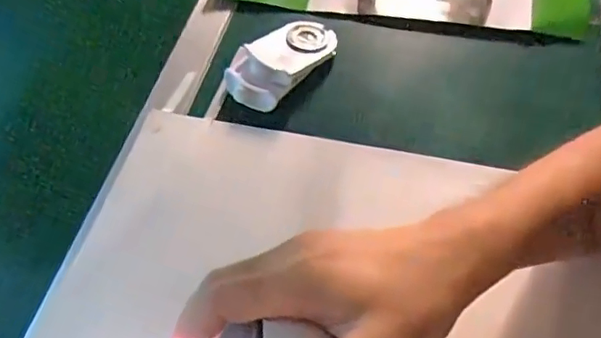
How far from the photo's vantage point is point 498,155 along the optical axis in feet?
1.813

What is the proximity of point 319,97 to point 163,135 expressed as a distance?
0.156m

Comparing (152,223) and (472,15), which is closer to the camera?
(152,223)

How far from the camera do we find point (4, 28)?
79.0cm

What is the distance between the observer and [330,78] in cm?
53.6

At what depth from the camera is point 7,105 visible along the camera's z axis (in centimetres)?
82.2

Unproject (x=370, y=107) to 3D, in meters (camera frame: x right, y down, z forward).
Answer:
(0.069, -0.061, 0.547)

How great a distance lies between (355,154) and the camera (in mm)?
454

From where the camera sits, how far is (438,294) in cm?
24.7

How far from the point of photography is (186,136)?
485mm

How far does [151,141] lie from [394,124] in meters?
0.235

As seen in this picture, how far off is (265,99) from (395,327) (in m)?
0.283

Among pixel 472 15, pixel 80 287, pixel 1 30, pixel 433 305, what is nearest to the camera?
pixel 433 305

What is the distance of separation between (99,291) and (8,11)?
0.520 metres

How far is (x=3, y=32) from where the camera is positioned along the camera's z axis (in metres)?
0.791

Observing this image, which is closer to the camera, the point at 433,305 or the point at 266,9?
the point at 433,305

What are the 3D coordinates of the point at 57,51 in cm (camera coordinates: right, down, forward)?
(-37.9, -18.4, 86.5)

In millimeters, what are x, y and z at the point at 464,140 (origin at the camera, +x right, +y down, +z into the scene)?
(164, -29, 554)

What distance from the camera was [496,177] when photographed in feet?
1.424

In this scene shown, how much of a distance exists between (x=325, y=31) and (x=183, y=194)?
202 mm

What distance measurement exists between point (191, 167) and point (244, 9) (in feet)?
0.612

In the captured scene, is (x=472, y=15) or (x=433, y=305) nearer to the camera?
(x=433, y=305)

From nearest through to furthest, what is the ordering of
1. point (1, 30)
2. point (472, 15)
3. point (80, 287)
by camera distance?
point (80, 287), point (472, 15), point (1, 30)
